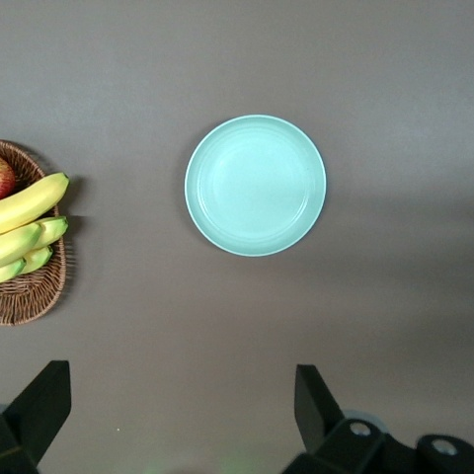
Give your best guess for how wide the plate seen at (x=256, y=182) is. (Unit: meters) Format: JSON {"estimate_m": 0.197}
How distant is the basket seen at (x=21, y=300) from the plate seen at (x=256, y=182) (meters)? Format: JSON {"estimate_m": 0.404}
I'd like the distance from the camera to the basket seen at (x=21, y=300). (Unit: meters) Format: JSON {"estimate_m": 0.593}
